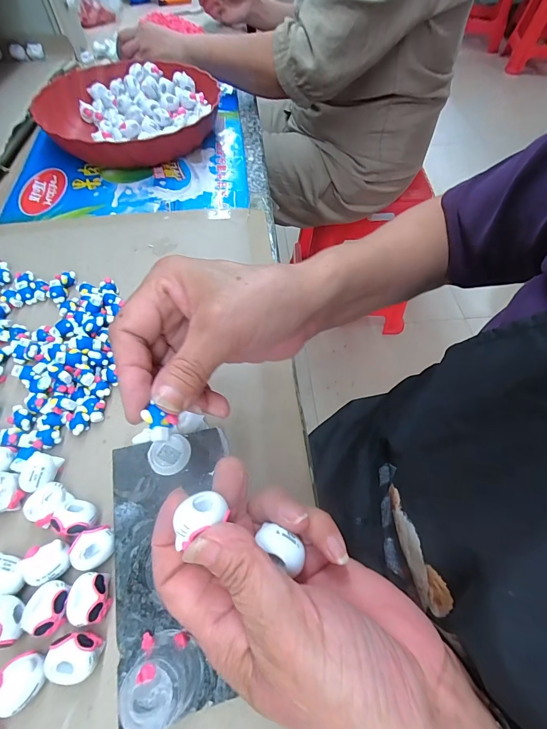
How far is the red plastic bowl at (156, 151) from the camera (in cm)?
49.1
